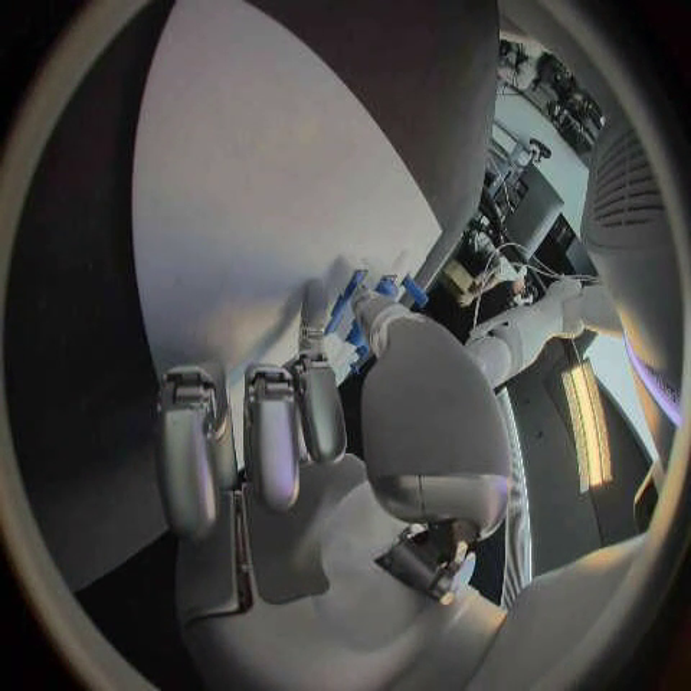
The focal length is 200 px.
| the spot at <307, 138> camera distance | 5.7 cm |
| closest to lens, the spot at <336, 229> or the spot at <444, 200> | The spot at <336, 229> |
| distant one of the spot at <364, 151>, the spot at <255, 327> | The spot at <255, 327> |
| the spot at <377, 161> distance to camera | 9.0 cm |
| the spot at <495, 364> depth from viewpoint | 29.9 cm |
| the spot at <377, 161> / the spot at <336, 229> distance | 4.1 cm |
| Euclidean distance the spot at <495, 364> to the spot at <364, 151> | 37.6 cm |
